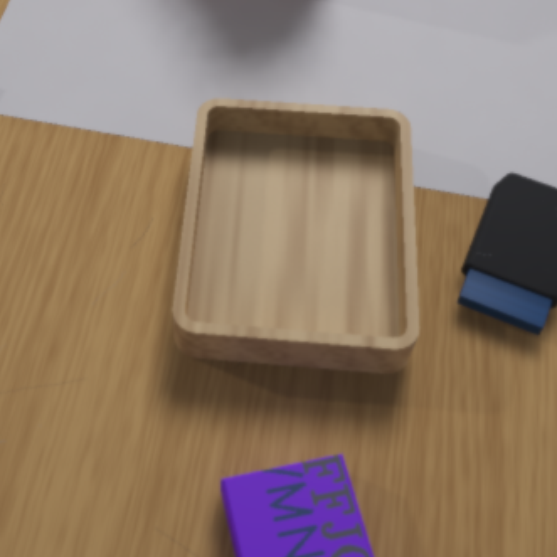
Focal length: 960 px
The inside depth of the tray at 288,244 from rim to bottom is 1.2 cm.
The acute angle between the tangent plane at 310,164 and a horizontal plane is 0°.
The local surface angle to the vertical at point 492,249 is 90°.
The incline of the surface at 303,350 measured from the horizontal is 90°.
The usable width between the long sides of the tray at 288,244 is 5.8 cm.
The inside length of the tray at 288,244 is 7.5 cm.
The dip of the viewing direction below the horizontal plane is 59°.
